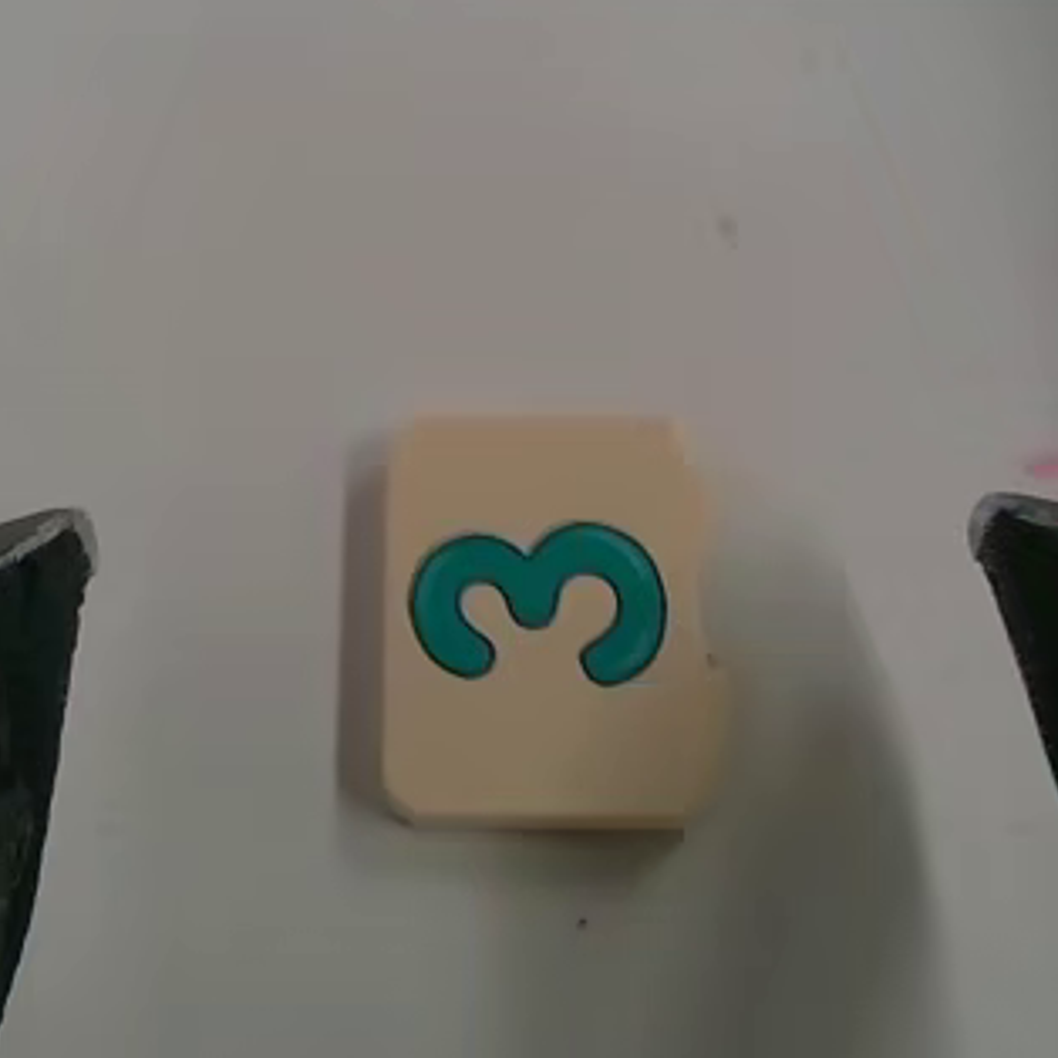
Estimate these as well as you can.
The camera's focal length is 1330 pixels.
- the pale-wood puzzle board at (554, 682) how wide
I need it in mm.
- About 27 mm.
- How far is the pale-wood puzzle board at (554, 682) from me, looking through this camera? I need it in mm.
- About 112 mm.
